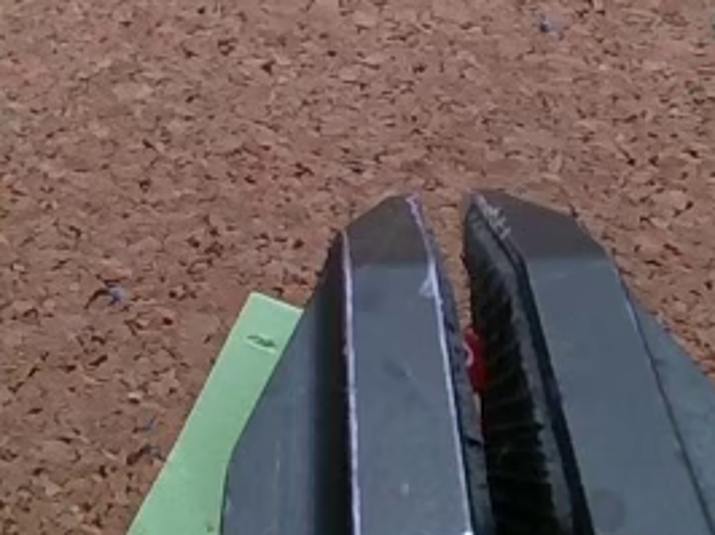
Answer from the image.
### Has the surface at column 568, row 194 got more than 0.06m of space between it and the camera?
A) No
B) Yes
B)

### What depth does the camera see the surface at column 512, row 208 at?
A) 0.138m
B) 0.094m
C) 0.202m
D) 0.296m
B)

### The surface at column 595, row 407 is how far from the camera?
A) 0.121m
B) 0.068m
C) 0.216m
B)

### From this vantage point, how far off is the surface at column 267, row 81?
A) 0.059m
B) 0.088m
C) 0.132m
C)

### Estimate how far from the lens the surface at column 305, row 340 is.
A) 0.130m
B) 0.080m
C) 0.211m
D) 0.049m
B)

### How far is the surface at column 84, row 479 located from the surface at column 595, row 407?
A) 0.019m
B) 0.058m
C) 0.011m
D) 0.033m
B)

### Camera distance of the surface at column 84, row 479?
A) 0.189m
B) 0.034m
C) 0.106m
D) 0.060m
C)

